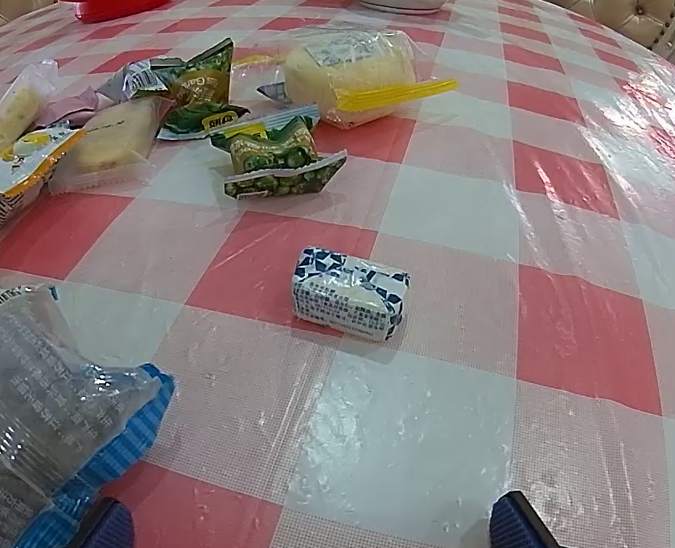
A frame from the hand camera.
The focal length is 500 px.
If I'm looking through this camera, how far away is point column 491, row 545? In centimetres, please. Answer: 10.4 cm
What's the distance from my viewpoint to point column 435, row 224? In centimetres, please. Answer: 20.0 cm
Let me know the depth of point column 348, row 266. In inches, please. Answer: 6.1 in
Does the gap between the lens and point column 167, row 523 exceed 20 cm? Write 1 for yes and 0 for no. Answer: 0
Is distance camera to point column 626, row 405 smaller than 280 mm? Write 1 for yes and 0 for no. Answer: 1
